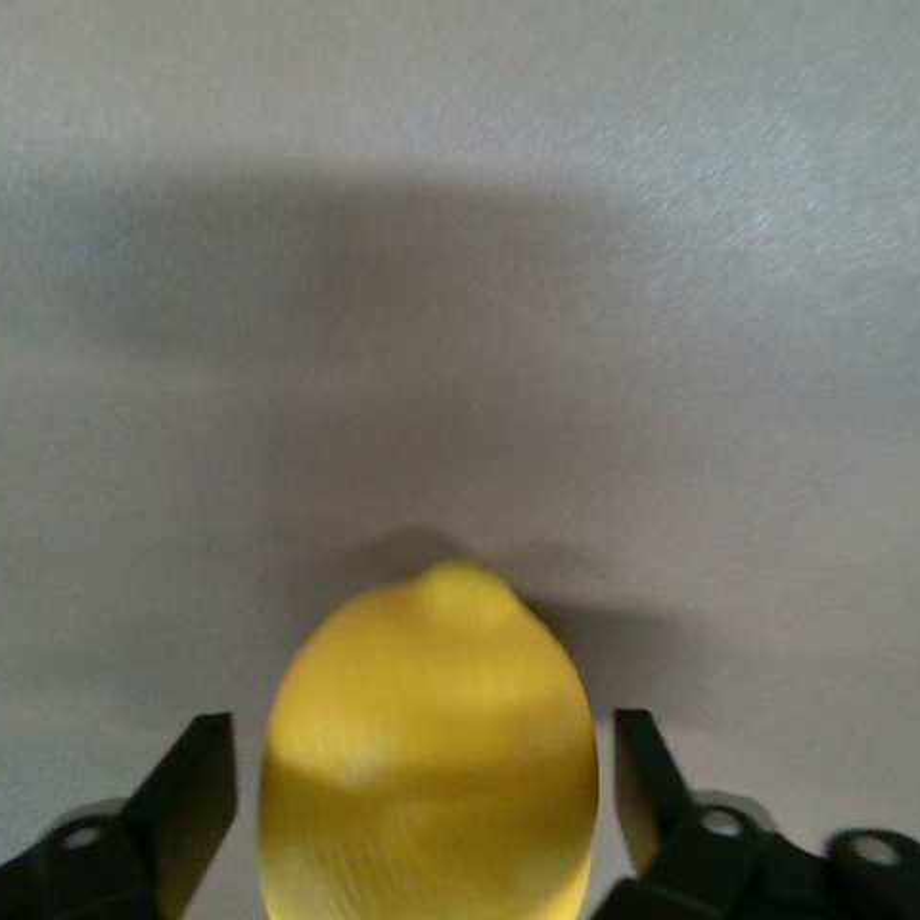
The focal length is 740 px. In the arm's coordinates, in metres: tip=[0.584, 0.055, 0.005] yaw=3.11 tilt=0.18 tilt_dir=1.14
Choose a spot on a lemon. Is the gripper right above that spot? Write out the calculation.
Lemon: at (432, 758)
Where the gripper would land: (430, 699)
Offset right in the picture ≈ 0.006 m
Offset up in the picture ≈ 0.022 m (measured in the arm's xy plane; from this camera angle, the point appears below the landing spot)
Picture right, in the arm's axes = (cos(yaw), sin(yaw)) = (cos(3.11), sin(3.11)) = (-1.000, 0.032)
Picture up, in the arm's axes = (-sin(yaw), cos(yaw)) = (-0.032, -1.000)
Move = offset right × picture right + offset up × picture up = 0.006 × (-1.000, 0.032) + 0.022 × (-0.032, -1.000) = (-0.007, -0.022) m
Target = tip + move = (0.584, 0.055) + (-0.007, -0.022) = (0.577, 0.033) m
Distance to move = √((-0.007)² + (-0.022)²) = 0.023 m
Lined up (within 0.02 m)? 0.023 ≥ 0.02, so no
